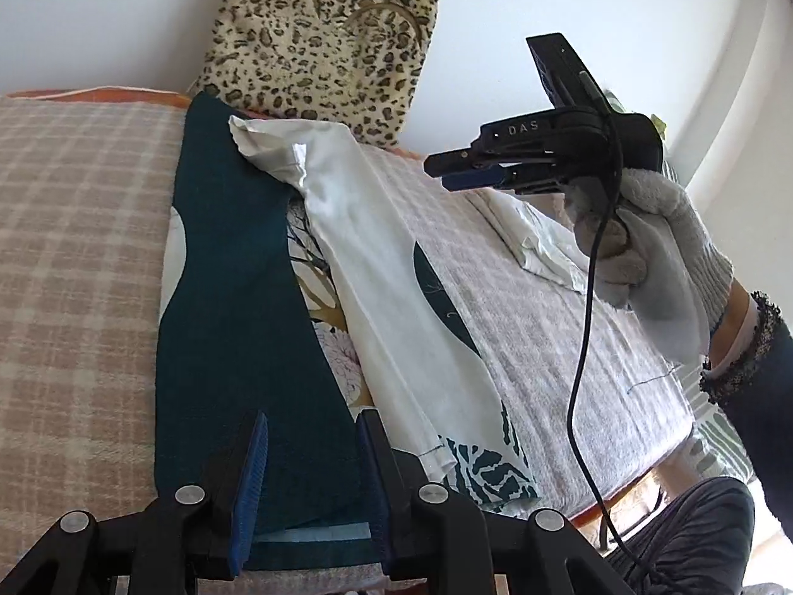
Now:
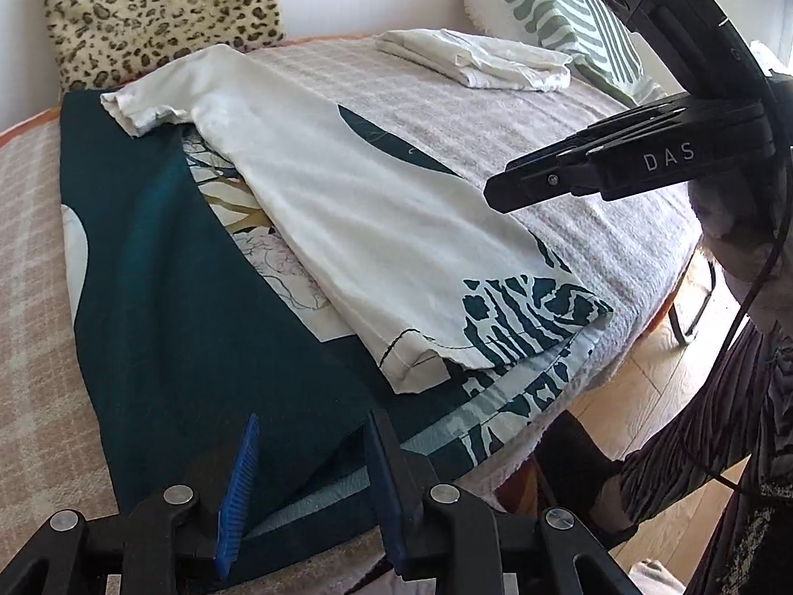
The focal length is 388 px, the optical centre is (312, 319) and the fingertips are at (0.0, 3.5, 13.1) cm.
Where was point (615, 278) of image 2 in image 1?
[560, 473]
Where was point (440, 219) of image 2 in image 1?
[448, 378]
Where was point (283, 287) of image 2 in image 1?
[335, 368]
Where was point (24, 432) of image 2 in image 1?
[81, 383]
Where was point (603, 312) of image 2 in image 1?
[527, 496]
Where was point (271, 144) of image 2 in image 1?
[356, 252]
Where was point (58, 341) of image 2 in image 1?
[138, 327]
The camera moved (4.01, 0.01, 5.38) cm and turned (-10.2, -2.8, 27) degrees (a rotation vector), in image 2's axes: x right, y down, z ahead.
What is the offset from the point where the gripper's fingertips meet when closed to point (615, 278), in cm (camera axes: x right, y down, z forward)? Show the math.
Match in image 1: (560, 473)
Lens distortion: too large to triangulate
Estimated depth ≈ 19.0 cm
Right of the camera ≈ 19.3 cm
Down from the camera ≈ -2.6 cm
Offset = (right, down, depth) - fingertips = (19.3, -2.6, 19.0) - (0.0, 3.5, 13.1) = (19.3, -6.1, 5.9) cm
Between the fingers? no
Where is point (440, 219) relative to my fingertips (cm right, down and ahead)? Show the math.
Match in image 1: (448, 378)
Lens distortion: too large to triangulate
Estimated depth ≈ 20.8 cm
Right of the camera ≈ 7.3 cm
Down from the camera ≈ -5.7 cm
Offset = (right, down, depth) - fingertips = (7.3, -5.7, 20.8) - (0.0, 3.5, 13.1) = (7.3, -9.2, 7.7) cm
Between the fingers? no
